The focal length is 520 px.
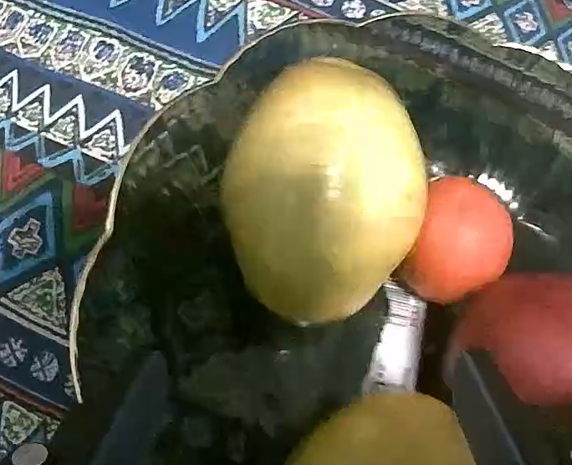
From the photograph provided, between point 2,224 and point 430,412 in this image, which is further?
point 2,224

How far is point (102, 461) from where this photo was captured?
0.077 meters

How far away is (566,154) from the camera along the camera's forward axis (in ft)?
0.653

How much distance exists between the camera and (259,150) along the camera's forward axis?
154 millimetres

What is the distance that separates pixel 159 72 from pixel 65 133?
49 mm

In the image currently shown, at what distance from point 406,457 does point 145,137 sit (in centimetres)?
11.9

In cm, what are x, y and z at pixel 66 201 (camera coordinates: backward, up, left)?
(-18.9, 1.2, 8.7)

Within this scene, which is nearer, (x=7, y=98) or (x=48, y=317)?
(x=48, y=317)

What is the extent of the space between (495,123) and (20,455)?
206mm

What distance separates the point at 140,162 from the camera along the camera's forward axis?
0.494 feet

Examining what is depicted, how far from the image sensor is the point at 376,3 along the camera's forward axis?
24.0 cm

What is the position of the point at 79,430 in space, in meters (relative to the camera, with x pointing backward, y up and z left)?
(-0.081, -0.035, 0.037)

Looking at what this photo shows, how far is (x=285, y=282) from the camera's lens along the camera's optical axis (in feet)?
0.516

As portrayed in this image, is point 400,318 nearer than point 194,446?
No

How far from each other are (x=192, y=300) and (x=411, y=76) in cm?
12.6

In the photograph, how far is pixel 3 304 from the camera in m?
0.170

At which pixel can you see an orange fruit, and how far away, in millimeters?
[458,241], 168 millimeters

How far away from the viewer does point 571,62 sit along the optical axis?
247mm
